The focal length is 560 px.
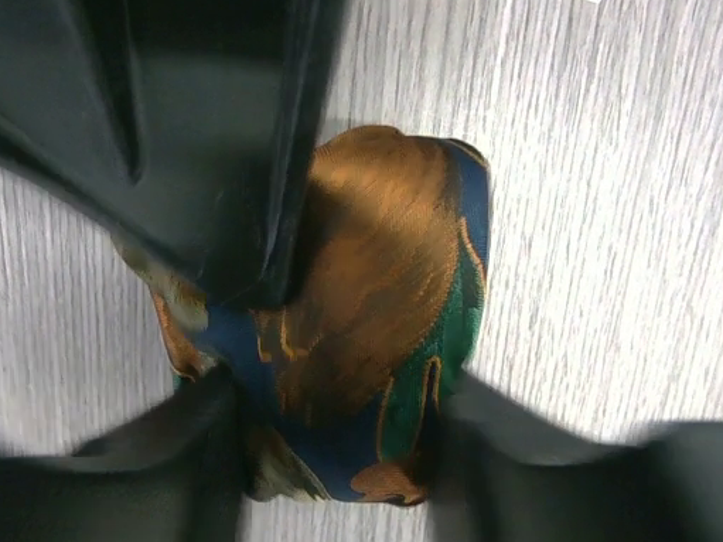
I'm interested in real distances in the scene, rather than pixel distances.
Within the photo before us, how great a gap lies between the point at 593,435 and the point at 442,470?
0.257 feet

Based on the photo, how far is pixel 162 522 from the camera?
6.6 centimetres

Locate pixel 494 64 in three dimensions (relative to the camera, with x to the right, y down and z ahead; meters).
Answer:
(0.033, -0.052, 0.139)

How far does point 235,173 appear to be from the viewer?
73 mm

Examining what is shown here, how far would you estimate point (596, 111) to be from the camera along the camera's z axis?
0.142 meters

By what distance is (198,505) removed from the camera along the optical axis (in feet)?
0.273

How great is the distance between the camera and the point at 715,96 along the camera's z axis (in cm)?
14.2

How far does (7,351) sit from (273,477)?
9.5 cm

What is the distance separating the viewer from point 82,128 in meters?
0.066

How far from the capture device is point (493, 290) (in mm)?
153

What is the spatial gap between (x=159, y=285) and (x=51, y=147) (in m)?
0.041

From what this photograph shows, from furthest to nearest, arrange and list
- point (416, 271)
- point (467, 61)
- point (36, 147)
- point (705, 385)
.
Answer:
1. point (705, 385)
2. point (467, 61)
3. point (416, 271)
4. point (36, 147)

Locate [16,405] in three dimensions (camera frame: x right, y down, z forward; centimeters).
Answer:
(-10.1, 3.9, 15.9)

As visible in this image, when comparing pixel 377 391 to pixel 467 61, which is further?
pixel 467 61

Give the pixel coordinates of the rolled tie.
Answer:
[382, 272]

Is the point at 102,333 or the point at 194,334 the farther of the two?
the point at 102,333

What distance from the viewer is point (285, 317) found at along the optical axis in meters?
0.099

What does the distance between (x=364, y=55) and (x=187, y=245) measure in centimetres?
7.8

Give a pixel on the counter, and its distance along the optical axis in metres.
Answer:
(637, 214), 0.149 metres
